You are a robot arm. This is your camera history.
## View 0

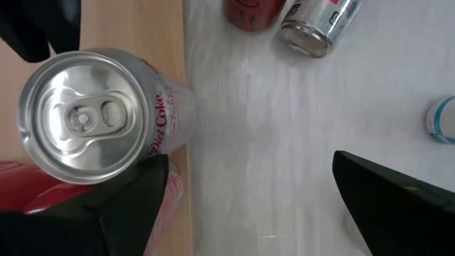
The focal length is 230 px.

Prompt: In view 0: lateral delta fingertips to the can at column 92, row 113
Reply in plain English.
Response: Measured left/right from the fingertips, the can at column 92, row 113 sits 2.5 in to the left.

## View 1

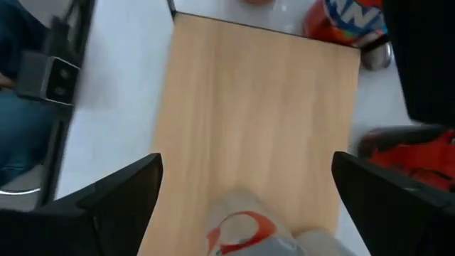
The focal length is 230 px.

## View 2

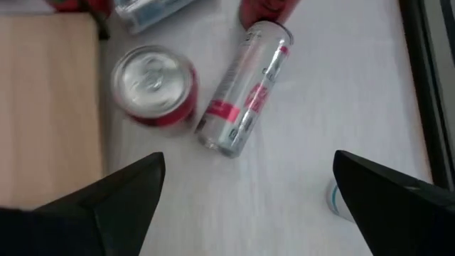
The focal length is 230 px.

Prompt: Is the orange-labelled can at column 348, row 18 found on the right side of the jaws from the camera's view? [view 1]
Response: Yes.

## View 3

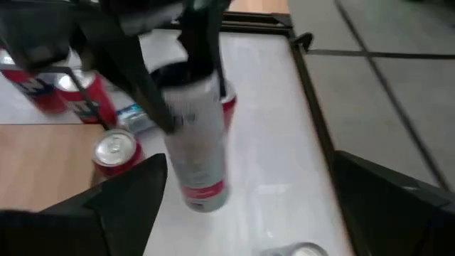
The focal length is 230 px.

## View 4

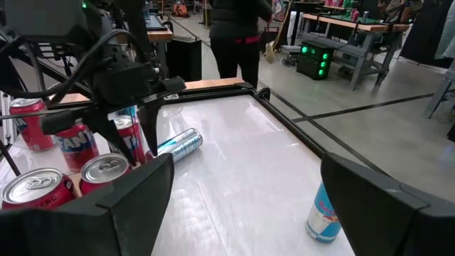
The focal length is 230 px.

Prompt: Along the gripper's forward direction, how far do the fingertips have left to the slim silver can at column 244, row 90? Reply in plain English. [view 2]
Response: In the gripper's forward direction, the gap from the tips to the slim silver can at column 244, row 90 measures 5.6 in.

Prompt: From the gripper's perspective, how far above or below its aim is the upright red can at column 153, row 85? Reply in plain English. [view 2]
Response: In the gripper frame, the upright red can at column 153, row 85's up/down displacement from the approach line is 1.0 in up.

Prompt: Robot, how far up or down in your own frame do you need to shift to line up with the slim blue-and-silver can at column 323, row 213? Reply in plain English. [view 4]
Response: From the hand camera's perspective, the slim blue-and-silver can at column 323, row 213 is offset from the gripper centerline by 7.6 in down.

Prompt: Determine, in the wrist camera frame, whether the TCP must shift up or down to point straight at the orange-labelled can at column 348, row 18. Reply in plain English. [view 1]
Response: Per the wrist feed, pointing the jaws at the orange-labelled can at column 348, row 18 needs a move up.

